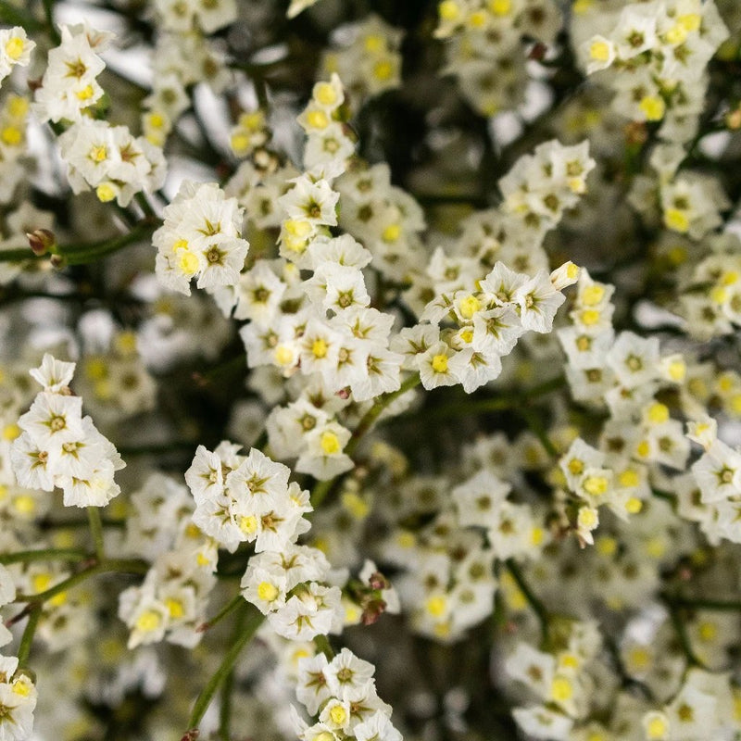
Give me the direct distance from the blossom sprig near x=64, y=444 to the flower cluster near x=169, y=570.
[1] 8.9 centimetres [2] 19.3 centimetres [3] 1.9 centimetres [4] 4.1 centimetres
[4] 4.1 centimetres
Given pixel x=395, y=629 and the flower cluster near x=169, y=570, return the one farther from the camera.
[1] the flower cluster near x=169, y=570 [2] pixel x=395, y=629
[2] pixel x=395, y=629
Less than 20 centimetres between the lens and pixel x=332, y=507?
[1] No [2] Yes
[1] No
What is the distance between the camera and the blossom sprig near x=64, y=444?
[1] 7.7 centimetres [2] 43.8 centimetres [3] 13.7 centimetres [4] 24.5 centimetres
[4] 24.5 centimetres
Report the depth value at pixel x=656, y=38.
[1] 3.1 centimetres [2] 27.1 centimetres [3] 13.2 centimetres [4] 6.4 centimetres
[2] 27.1 centimetres
